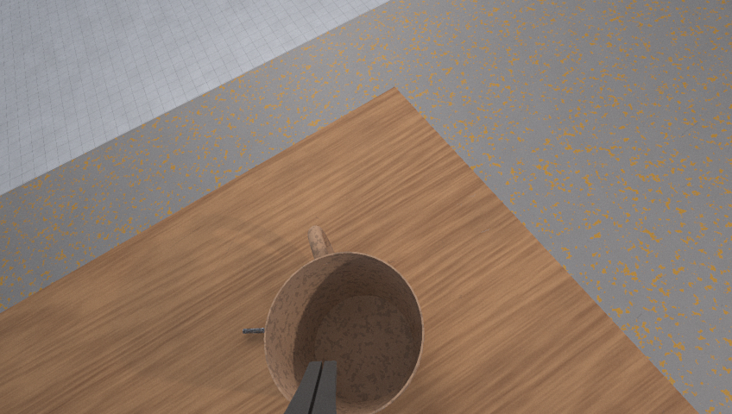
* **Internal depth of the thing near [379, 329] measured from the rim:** 74 mm
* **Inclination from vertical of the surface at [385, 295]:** 12°
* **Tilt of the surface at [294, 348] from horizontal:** 83°
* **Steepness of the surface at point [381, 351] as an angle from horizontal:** 0°
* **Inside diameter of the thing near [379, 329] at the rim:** 89 mm
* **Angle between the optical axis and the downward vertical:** 28°
